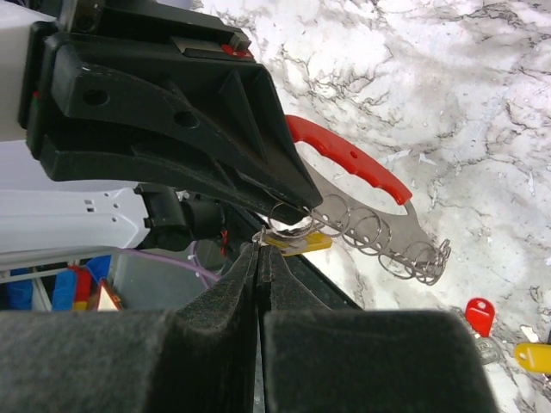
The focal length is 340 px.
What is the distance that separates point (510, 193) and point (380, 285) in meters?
0.15

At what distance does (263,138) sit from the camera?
6.87 inches

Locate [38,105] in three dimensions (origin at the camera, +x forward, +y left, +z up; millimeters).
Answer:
(121, 86, 37)

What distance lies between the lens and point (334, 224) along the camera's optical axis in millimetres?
183

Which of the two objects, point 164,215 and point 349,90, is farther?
point 164,215

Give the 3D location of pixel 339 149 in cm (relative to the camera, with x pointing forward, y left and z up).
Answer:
(22.7, -4.2, 3.9)

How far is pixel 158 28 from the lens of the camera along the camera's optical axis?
139mm

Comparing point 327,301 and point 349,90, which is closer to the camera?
point 349,90

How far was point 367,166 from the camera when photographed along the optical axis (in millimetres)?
236

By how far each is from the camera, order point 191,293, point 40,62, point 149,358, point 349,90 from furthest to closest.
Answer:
point 191,293, point 349,90, point 40,62, point 149,358

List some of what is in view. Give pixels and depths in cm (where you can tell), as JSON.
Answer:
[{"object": "yellow-headed key", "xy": [297, 242], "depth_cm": 17.2}, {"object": "keyring", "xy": [368, 231]}]

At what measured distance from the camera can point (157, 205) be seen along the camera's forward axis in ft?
1.43

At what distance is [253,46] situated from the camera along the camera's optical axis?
474 millimetres

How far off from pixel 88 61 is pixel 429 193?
11.83 inches

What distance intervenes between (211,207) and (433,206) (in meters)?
0.32

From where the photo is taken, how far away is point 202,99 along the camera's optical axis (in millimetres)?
160

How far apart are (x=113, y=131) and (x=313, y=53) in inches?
12.75

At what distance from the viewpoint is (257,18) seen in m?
0.47
